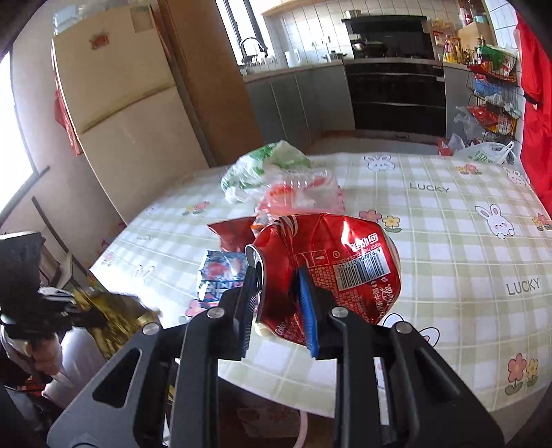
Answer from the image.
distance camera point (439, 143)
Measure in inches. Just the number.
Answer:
43.2
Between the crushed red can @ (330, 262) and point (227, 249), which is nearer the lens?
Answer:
crushed red can @ (330, 262)
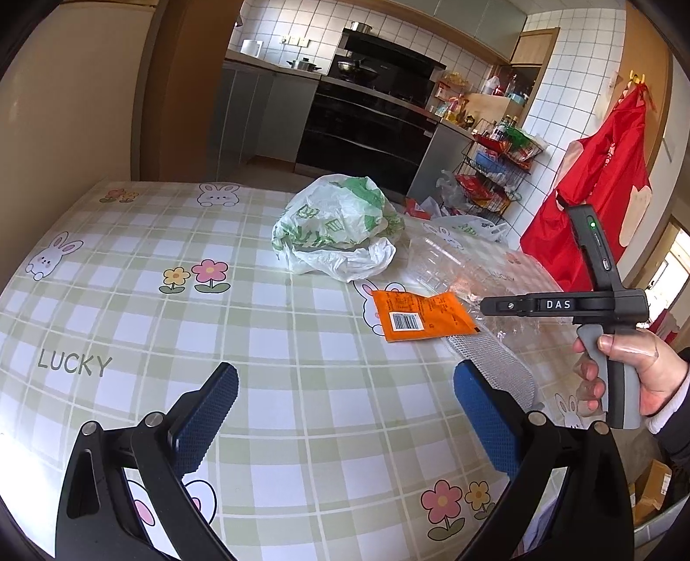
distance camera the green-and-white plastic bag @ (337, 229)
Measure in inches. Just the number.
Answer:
12.5
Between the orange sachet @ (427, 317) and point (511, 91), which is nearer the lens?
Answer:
orange sachet @ (427, 317)
